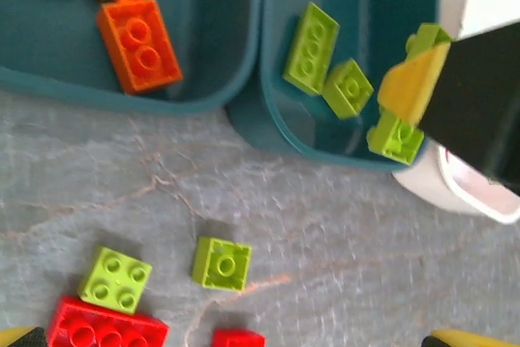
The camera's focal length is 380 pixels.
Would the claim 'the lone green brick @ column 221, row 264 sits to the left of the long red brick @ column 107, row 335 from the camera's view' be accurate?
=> no
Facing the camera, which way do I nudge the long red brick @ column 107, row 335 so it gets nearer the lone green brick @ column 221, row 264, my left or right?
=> left
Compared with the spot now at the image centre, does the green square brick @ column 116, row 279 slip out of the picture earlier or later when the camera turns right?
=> earlier
